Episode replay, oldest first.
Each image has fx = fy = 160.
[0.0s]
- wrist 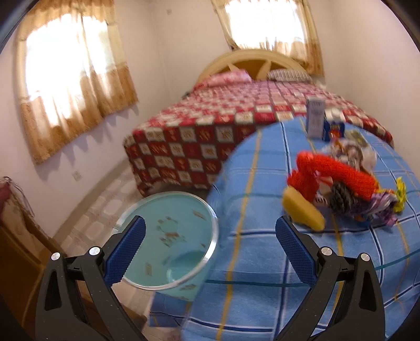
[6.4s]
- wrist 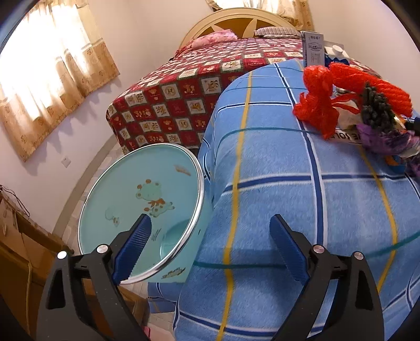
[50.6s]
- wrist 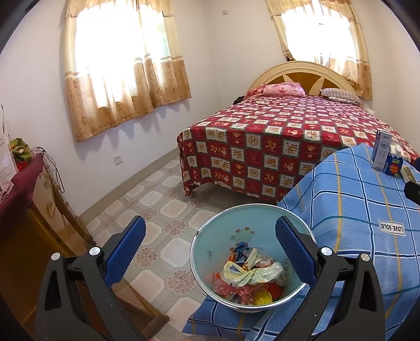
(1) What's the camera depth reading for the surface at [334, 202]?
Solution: 261 mm
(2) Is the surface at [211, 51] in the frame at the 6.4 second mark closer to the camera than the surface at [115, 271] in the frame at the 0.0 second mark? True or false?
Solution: false
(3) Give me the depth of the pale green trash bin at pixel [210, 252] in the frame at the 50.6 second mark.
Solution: 323 mm
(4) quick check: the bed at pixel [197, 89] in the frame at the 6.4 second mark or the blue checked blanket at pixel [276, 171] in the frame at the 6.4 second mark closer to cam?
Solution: the blue checked blanket
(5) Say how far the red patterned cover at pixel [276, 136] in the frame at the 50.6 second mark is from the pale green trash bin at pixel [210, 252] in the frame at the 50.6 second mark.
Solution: 614 mm
